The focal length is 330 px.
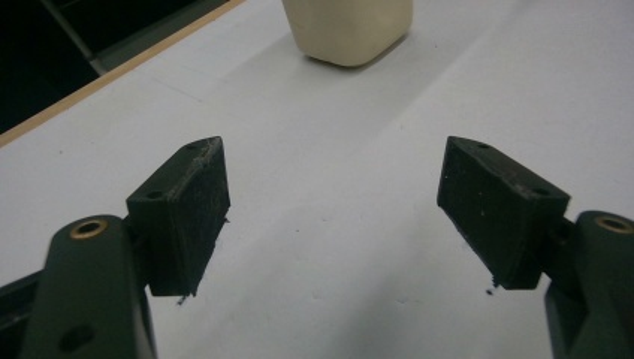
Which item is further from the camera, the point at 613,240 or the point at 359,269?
the point at 359,269

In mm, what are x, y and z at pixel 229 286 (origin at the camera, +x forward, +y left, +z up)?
(153, 42, -50)

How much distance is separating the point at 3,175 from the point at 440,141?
346 mm

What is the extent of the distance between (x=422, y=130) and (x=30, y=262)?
24.8cm

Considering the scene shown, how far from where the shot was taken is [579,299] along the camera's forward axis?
0.204ft

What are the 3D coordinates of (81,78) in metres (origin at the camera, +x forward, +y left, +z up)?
(1.366, 1.002, 0.432)

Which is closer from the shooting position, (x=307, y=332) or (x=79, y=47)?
(x=307, y=332)

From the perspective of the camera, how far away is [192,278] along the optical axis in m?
0.081

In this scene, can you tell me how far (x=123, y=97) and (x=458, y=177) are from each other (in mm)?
332

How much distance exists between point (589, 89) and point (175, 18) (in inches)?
70.04

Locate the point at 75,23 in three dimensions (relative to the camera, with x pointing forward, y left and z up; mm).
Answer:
(1281, 963, 625)

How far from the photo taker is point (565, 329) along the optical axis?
6.4 centimetres

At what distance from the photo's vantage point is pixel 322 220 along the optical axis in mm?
166

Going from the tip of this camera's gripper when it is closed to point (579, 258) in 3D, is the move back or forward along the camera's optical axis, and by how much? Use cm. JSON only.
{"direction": "back", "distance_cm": 4.3}

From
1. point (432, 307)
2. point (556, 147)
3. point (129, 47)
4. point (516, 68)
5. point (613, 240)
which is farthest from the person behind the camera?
point (129, 47)

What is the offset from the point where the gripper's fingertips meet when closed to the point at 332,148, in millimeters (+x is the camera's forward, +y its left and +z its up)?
(92, -5, 15)

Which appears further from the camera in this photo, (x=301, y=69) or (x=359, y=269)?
(x=301, y=69)

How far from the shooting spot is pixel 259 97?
0.854 feet

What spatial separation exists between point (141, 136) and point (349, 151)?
0.177m

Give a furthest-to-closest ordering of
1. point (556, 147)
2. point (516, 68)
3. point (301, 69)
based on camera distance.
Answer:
point (301, 69)
point (516, 68)
point (556, 147)

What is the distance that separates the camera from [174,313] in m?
0.150

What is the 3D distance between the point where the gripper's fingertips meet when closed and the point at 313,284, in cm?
6.3

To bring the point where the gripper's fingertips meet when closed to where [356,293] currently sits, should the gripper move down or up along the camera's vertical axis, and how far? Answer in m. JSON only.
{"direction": "down", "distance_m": 0.053}

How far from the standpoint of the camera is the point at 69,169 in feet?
0.835

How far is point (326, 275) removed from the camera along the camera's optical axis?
0.476ft

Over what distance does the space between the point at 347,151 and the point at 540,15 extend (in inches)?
7.60

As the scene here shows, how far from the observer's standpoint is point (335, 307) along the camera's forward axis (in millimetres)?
135
